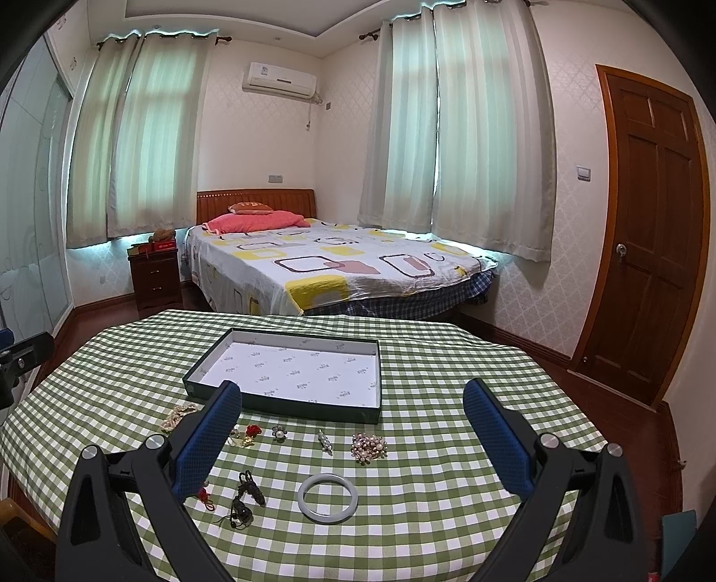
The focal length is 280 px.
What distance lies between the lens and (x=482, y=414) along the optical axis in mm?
91

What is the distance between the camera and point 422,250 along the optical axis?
152.6cm

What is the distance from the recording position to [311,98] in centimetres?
253.2

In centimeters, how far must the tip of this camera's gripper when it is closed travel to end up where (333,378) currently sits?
37.7

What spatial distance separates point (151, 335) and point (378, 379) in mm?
586

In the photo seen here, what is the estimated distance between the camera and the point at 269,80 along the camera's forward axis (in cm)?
207.0

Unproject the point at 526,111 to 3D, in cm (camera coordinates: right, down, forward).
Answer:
(108.1, -119.7, 107.9)

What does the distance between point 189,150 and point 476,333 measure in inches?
113.78

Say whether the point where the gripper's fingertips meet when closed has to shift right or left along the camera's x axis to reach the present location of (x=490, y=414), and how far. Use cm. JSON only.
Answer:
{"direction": "right", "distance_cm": 5.1}

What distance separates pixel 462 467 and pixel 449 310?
1.213 meters

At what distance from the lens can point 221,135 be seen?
2.153 metres

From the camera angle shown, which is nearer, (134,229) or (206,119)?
(134,229)

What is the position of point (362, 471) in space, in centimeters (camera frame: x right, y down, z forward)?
(1.7, 20.8, 30.6)

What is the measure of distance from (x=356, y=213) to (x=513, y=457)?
2727 mm

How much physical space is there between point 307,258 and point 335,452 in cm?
89.2

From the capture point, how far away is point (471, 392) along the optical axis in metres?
0.103

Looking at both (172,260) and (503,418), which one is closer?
(503,418)

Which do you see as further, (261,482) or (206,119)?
(206,119)

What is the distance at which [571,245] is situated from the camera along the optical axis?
1210 millimetres

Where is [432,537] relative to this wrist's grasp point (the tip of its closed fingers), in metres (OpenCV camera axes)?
(0.089, 0.212, 0.080)

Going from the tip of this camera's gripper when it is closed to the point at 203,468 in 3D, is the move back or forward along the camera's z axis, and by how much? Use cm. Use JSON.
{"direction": "back", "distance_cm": 5.9}

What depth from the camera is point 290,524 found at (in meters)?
0.225

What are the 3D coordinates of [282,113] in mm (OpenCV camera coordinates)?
(-749, -2184, 2444)

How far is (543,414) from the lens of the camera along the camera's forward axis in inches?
15.04

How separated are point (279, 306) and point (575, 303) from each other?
5.440 feet

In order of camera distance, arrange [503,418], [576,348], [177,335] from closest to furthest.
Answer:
[503,418] → [177,335] → [576,348]

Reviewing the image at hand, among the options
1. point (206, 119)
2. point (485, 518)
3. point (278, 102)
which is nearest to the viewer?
point (485, 518)
